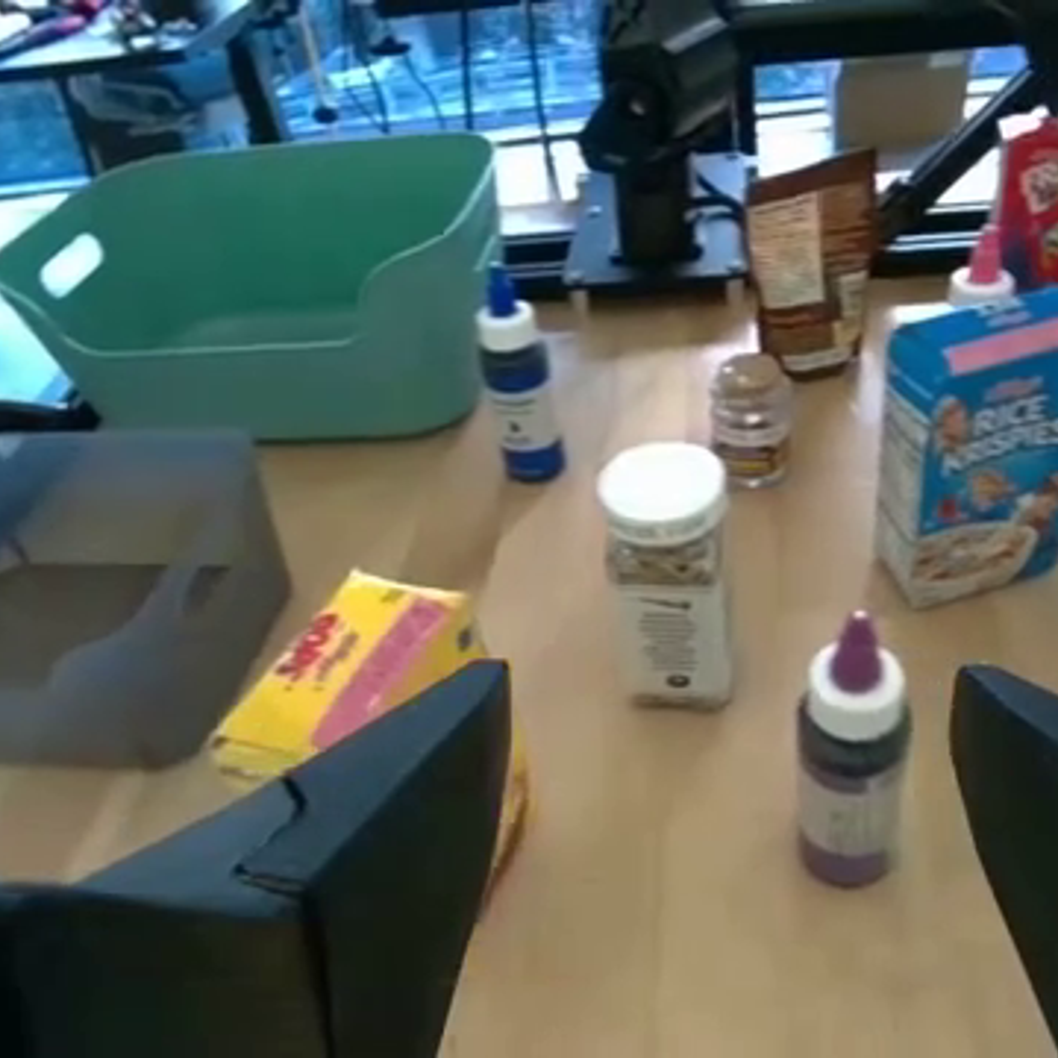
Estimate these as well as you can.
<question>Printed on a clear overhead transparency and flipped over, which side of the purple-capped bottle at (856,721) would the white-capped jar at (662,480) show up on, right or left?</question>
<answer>right</answer>
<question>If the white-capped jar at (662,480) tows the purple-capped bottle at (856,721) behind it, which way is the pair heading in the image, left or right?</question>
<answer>left</answer>
